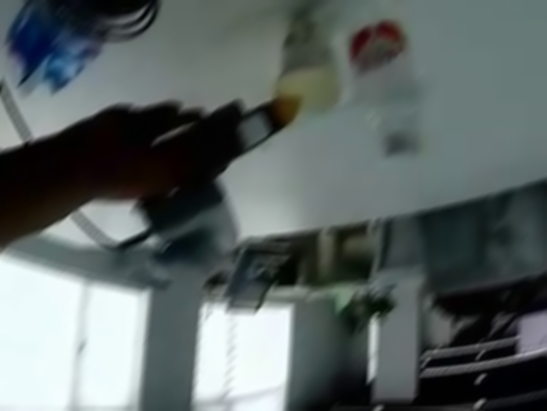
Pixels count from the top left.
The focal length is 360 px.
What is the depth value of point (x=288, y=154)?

approximately 62 centimeters

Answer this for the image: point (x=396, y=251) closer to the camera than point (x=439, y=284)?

no

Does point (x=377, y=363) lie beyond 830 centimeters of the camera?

no

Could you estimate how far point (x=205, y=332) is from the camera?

approximately 345 centimeters

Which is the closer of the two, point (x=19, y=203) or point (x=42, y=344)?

point (x=19, y=203)

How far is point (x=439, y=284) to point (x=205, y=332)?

approximately 283 centimeters

